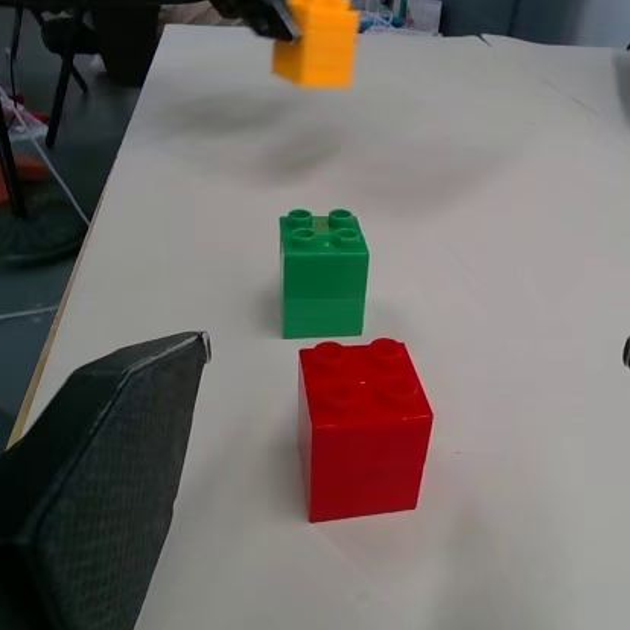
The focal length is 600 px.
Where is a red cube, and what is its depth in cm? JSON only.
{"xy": [364, 407], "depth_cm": 15.3}
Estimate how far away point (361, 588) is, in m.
0.155
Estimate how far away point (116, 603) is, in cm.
6.7
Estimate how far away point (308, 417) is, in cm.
15.2
